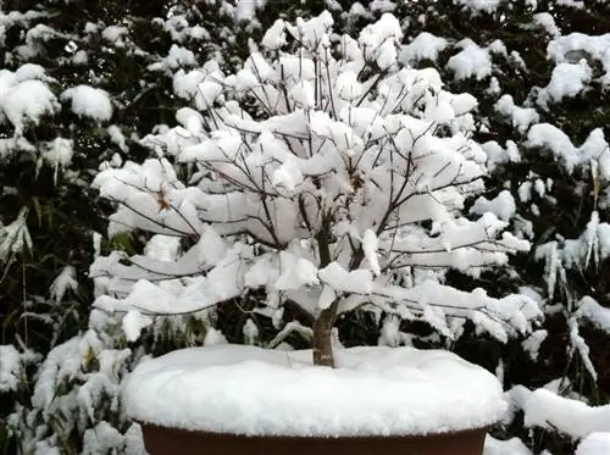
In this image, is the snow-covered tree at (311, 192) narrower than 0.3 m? Nope.
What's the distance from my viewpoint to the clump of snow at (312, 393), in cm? 145.4 cm.
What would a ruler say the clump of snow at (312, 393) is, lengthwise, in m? 0.478 m.
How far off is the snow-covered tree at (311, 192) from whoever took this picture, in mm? 1595 mm.
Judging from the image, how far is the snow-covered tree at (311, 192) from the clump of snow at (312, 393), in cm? 28.8 cm.
